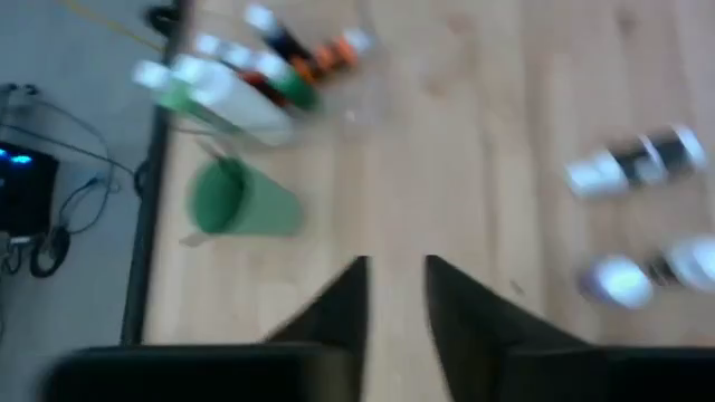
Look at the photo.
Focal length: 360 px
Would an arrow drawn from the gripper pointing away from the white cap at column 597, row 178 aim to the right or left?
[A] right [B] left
[B] left
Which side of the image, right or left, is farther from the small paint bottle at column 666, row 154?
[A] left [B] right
[A] left
